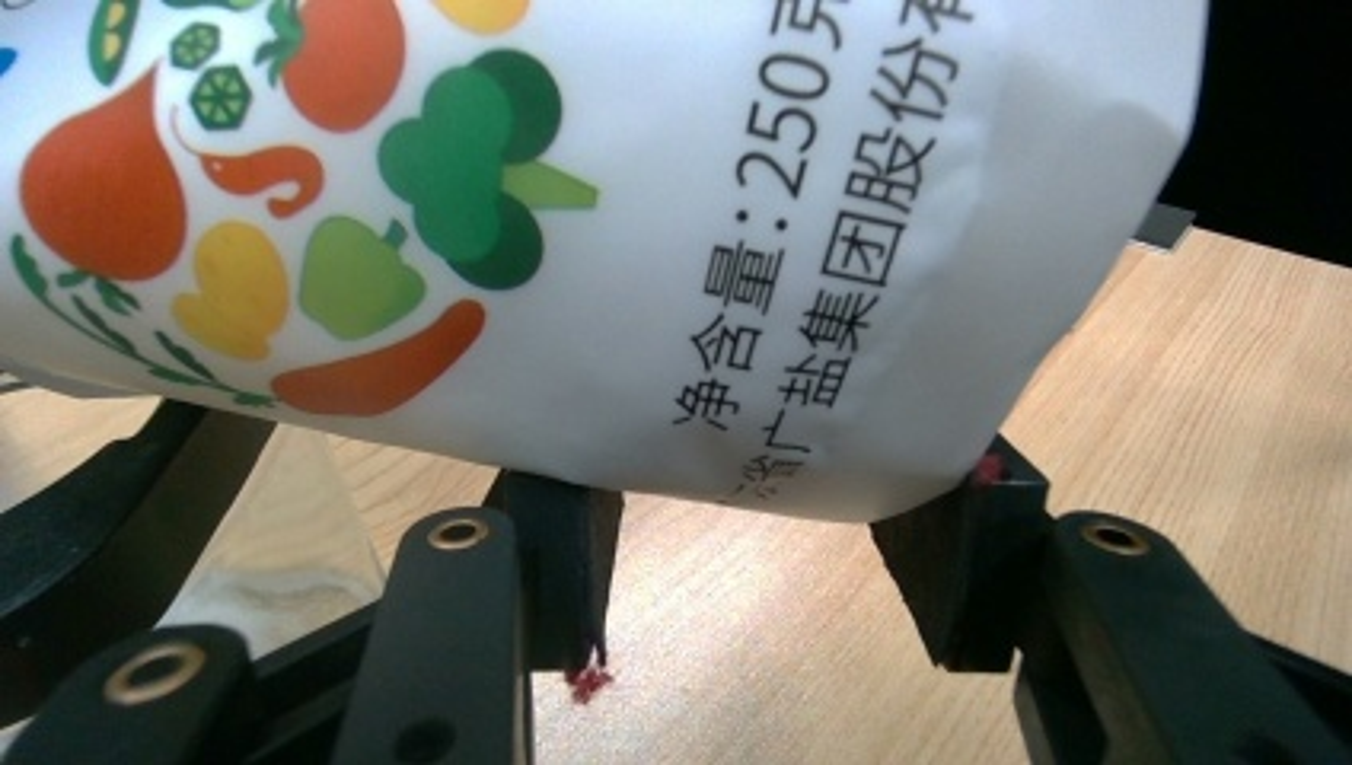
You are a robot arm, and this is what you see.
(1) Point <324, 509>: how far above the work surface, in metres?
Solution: 0.000
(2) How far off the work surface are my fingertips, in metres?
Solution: 0.068
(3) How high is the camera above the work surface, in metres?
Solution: 0.143
